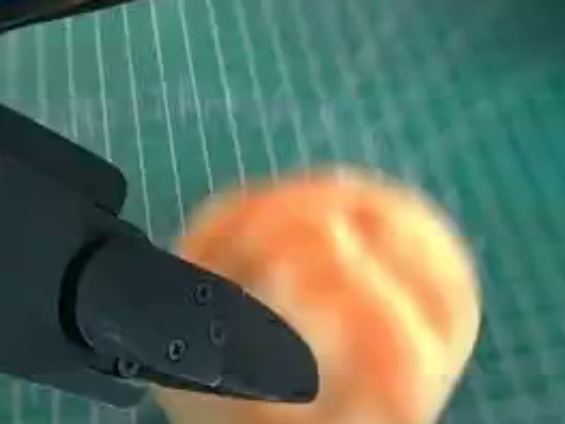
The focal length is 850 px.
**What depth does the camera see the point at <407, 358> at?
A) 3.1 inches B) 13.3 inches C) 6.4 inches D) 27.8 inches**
C

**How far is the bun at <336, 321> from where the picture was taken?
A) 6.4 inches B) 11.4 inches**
A

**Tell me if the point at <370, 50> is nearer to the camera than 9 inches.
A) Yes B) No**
B

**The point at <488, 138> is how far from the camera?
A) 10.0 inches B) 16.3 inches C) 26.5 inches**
A

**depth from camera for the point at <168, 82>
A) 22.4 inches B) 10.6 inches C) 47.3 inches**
B

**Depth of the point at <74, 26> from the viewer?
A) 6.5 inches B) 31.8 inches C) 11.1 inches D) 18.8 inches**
C

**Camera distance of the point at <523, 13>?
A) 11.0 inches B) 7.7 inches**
A

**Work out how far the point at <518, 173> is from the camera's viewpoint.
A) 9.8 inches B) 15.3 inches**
A

